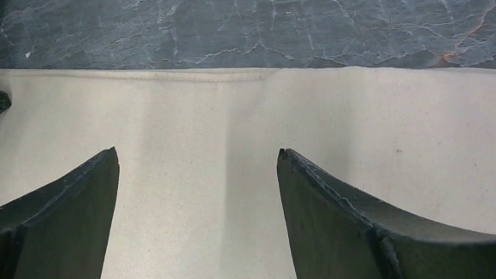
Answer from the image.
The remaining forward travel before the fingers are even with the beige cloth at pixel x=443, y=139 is 0.044 m.
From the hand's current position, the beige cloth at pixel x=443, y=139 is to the right.
